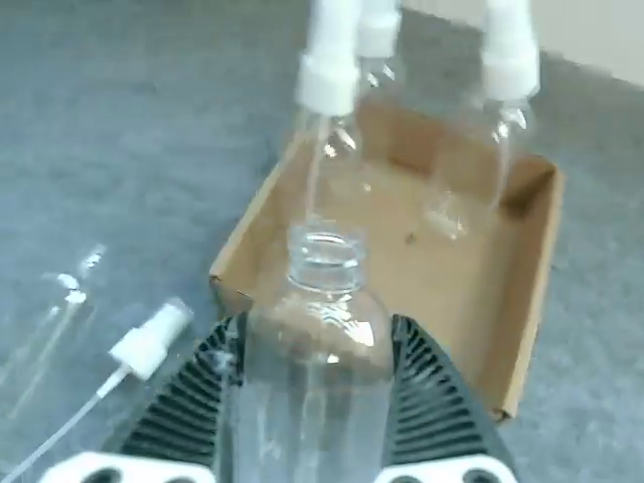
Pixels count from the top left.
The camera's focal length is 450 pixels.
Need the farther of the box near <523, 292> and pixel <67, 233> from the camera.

Pixel <67, 233> is further.

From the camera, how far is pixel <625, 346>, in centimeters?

Estimated at 25.2 cm.

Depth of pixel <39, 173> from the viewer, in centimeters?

It's roughly 28.9 cm from the lens.

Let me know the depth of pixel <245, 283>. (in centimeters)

It's 24.7 cm away.

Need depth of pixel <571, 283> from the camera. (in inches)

Its depth is about 10.6 in.

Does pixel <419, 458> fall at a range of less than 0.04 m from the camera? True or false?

false

